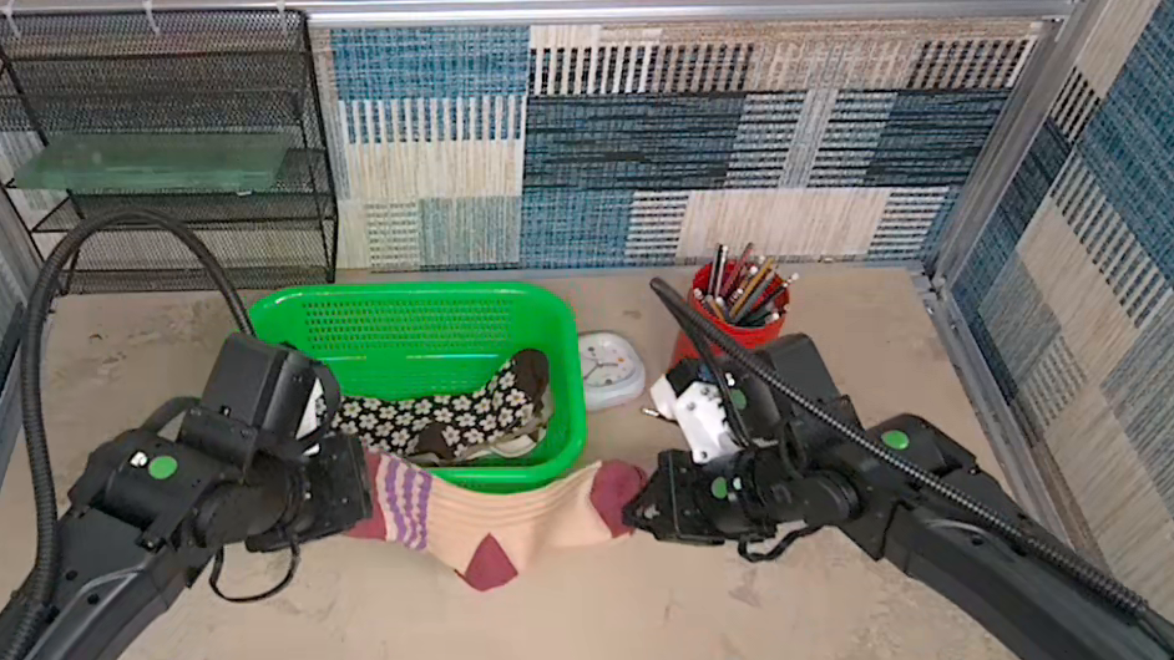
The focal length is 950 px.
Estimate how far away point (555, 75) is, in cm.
105.1
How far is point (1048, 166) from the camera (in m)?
1.052
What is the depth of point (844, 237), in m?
1.240
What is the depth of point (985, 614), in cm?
51.9
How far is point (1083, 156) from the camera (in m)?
0.998
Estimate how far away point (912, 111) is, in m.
1.093
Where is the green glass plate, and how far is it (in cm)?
(241, 161), 108.6 cm
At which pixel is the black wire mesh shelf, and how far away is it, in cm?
(150, 143), 108.5 cm
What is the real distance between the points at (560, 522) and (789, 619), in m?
0.288
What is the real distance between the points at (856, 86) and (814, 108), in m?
0.049
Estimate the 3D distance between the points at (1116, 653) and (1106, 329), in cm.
64.1
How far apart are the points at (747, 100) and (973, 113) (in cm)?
26.4
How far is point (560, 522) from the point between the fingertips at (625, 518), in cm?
5.6
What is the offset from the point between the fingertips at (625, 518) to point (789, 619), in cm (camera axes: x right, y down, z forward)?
18.5, 12.0, 13.1
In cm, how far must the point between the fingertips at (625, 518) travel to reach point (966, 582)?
31.2
